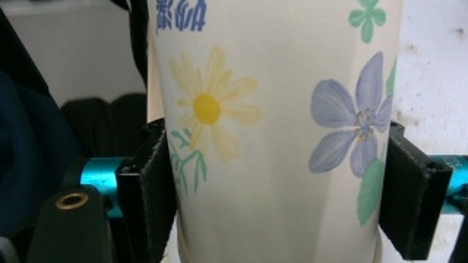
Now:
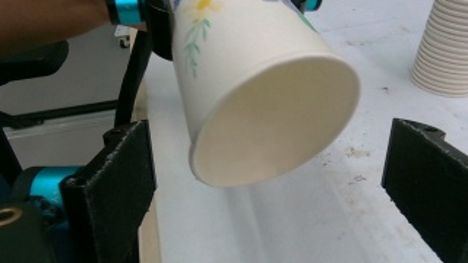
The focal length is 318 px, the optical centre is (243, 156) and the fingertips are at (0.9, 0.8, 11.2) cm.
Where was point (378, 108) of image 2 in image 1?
[443, 60]
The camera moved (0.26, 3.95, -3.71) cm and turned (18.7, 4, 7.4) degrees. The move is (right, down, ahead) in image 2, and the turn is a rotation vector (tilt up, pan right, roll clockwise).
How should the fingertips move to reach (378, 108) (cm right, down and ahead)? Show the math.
Same point in image 1: (443, 60)
Lens distortion: small
Without the rotation = (443, 60) rotated by (-18.7, -4, -7.4) degrees = (398, 147)
Shift in y = 147 - 108 = 39 px
Pixels from centre = 147 - 156 = -9 px
Depth = (focal length * move down - pixels from centre * move ahead) / shift = (318 * 3.95 - (-9) * (-3.71)) / 39 = (1256.1 - 33.39) / 39 = 1222.71 / 39 = 31.4 cm
Right of the camera = (x - centre x) * depth / focal length = (378 - 243) * 31.4 / 318 = 13.3 cm
Down from the camera = (y - centre y) * depth / focal length = (108 - 156) * 31.4 / 318 = -4.7 cm
From the fingertips = (right, down, depth) - fingertips = (13.3, -4.7, 31.4) - (0.9, 0.8, 11.2) = (12.4, -5.5, 20.2) cm
Is that point where the fingertips would close? no
